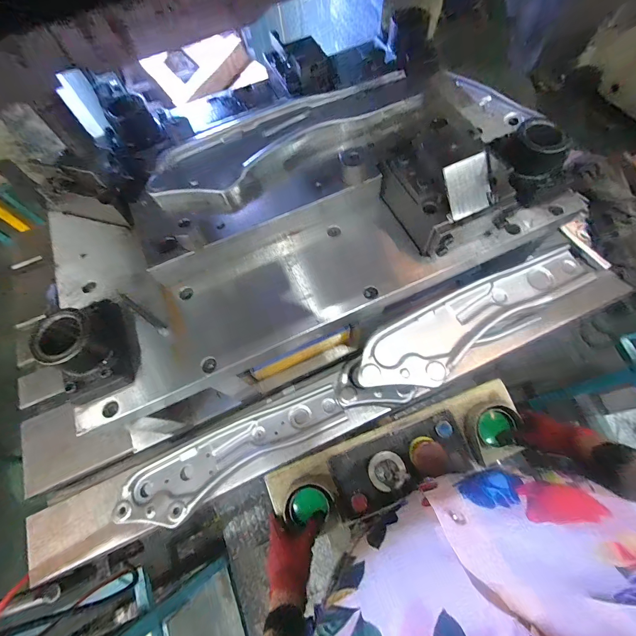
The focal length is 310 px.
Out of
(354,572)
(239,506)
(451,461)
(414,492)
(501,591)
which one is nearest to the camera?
(501,591)

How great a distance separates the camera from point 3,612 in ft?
1.708

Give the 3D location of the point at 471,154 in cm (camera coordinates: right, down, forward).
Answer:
(19.5, -20.8, 39.8)

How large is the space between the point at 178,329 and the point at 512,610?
1.514 ft

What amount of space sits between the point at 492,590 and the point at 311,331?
454 millimetres

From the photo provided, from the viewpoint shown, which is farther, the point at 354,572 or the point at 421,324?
the point at 421,324

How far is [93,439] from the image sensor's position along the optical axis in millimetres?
601

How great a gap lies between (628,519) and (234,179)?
1.750ft

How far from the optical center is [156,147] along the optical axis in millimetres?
503

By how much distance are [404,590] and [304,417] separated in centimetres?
38.2

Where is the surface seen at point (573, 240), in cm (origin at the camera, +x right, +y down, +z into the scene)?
(57.7, -17.5, 70.9)

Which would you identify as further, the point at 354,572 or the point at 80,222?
the point at 80,222

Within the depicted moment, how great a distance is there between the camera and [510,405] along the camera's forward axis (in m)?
0.617

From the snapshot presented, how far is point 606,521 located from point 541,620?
3.58 inches

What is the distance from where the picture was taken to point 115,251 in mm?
510

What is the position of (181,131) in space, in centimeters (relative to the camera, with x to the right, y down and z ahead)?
(-21.7, -29.6, 49.8)

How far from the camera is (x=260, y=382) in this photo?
608 millimetres

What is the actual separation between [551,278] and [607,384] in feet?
4.374

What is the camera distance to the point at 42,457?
0.583m

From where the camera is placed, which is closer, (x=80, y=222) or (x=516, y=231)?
(x=516, y=231)

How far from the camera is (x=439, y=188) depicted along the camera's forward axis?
0.413 m

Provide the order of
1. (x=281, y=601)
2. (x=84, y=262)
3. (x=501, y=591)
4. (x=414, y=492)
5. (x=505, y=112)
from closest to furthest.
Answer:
(x=501, y=591), (x=414, y=492), (x=281, y=601), (x=84, y=262), (x=505, y=112)

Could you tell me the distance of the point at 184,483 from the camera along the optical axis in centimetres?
56.8
